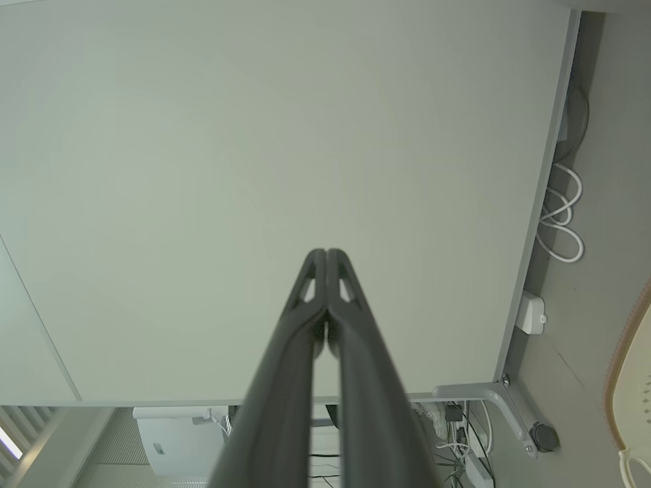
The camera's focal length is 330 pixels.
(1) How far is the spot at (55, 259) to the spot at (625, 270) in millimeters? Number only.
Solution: 1134
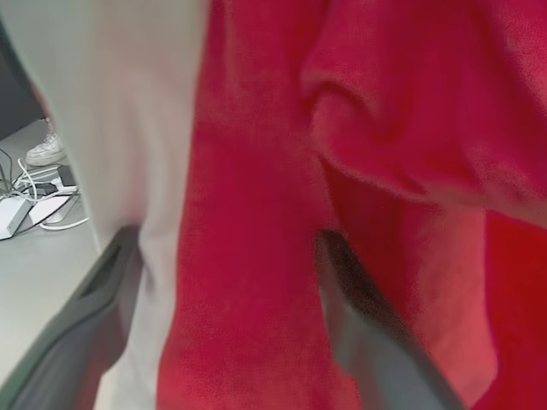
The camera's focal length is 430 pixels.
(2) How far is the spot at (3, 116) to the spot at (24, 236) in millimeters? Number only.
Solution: 685
